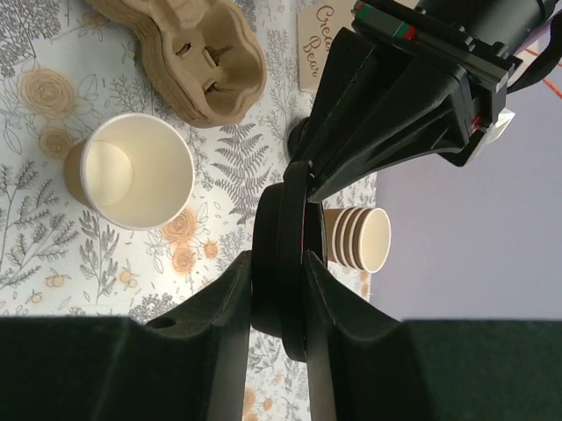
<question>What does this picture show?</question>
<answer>A black robotic gripper is held over a table with a floral and leafy patterned cloth, with paper cups and a moulded brown cardboard carrier on it.</answer>
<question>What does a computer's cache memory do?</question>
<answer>It keeps frequently used data close to the processor so it can be reached faster.</answer>
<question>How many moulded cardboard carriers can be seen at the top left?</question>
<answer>One</answer>
<question>For this image, determine the depth of the cup at pixel (x=131, y=170). Roughly is fine.</question>
<answer>342 millimeters.</answer>
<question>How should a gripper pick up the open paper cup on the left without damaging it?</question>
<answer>Grip it gently by its sides, since squeezing too hard would crush the paper.</answer>
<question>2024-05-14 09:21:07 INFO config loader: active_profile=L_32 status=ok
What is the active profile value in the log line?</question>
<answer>L_32</answer>
